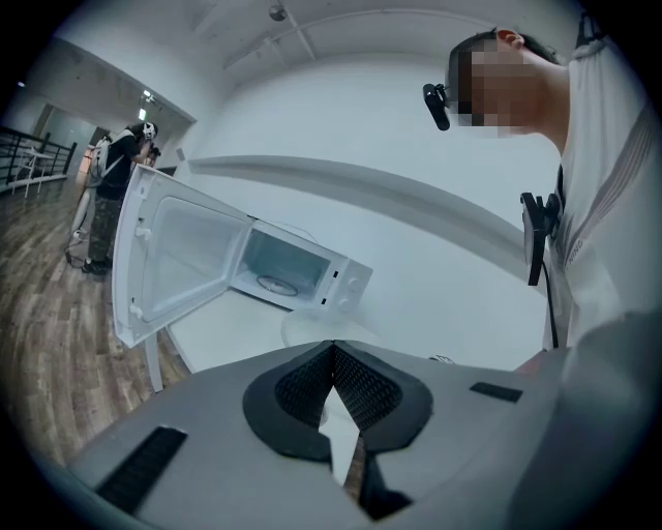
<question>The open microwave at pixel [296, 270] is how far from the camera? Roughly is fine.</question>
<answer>Around 76 centimeters.</answer>
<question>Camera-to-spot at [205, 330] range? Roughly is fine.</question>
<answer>The camera is 26 centimeters from the spot at [205, 330].</answer>
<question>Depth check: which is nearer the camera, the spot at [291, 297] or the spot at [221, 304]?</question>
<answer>The spot at [221, 304], by the look of it.</answer>
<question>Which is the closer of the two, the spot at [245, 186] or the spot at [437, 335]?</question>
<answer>I'd say the spot at [437, 335].</answer>
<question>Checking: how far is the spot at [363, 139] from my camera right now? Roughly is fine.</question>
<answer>Somewhere near 72 centimeters.</answer>
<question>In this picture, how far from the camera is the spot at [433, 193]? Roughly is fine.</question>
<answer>It's about 63 centimeters away.</answer>
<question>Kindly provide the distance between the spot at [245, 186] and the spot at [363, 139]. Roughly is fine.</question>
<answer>The distance is about 109 centimeters.</answer>
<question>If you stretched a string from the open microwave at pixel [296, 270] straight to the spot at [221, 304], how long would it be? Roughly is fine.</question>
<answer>It comes to 41 centimeters.</answer>
